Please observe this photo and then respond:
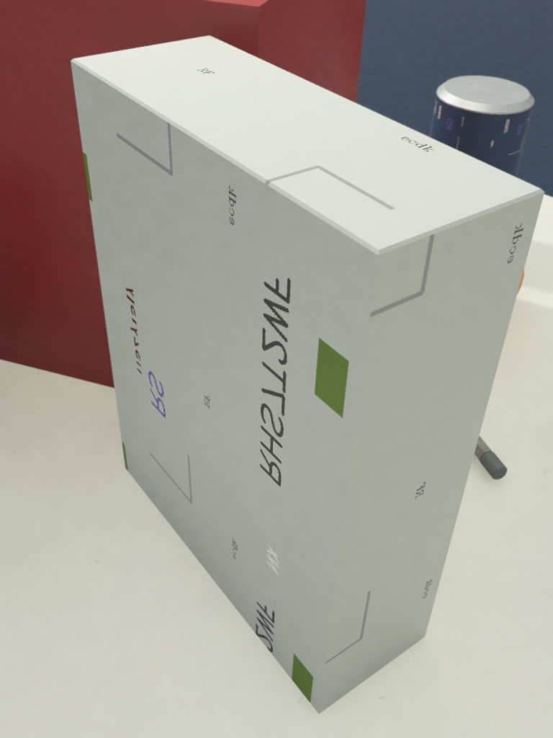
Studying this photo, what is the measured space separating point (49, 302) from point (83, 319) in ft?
0.072

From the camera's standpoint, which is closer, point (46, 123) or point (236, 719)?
point (236, 719)

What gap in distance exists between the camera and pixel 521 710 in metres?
0.308

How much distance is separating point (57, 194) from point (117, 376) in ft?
0.329

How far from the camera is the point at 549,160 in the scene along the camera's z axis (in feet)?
7.498

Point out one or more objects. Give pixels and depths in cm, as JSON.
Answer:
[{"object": "box", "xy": [297, 337], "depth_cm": 21.4}]

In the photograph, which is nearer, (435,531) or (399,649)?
(435,531)

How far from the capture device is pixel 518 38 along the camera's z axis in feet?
10.789

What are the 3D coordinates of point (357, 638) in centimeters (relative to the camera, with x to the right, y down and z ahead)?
(3.0, 10.0, 28.6)

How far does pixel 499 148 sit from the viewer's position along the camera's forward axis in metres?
0.517

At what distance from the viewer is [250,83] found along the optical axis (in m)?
0.258

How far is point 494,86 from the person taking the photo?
529 mm

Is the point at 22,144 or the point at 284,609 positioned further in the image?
the point at 22,144

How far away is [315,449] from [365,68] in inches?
116.00

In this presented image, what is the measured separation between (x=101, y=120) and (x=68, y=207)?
0.406ft

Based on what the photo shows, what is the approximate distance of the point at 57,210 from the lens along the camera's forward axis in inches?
15.33

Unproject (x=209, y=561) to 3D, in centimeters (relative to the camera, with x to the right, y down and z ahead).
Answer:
(-3.0, 8.7, 34.5)

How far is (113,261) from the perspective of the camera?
0.310 metres
